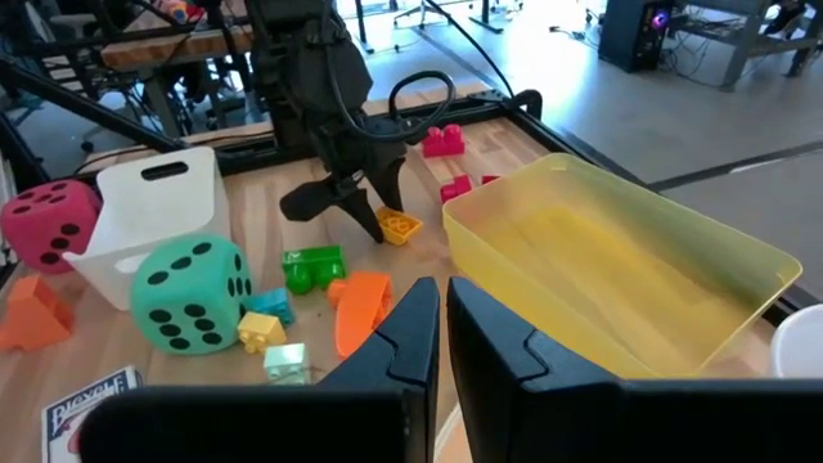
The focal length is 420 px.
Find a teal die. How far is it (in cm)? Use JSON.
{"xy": [193, 288], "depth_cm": 34.2}
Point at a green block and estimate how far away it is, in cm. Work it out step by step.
Position in the image: (313, 264)
Edges: (285, 274), (343, 263)
Apparent size = sqrt((343 - 285)^2 + (274 - 263)^2) = 59 px
Actual size: about 6.0 cm
Distance = focal length * actual size / apparent size = 420 * 6.0 / 59 = 42.7 cm
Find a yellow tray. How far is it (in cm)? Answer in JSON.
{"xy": [630, 275], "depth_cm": 42.3}
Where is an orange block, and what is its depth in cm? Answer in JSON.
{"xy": [39, 323], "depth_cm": 39.0}
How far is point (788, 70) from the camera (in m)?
2.935
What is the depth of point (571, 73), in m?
3.264
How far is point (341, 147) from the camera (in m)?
0.424
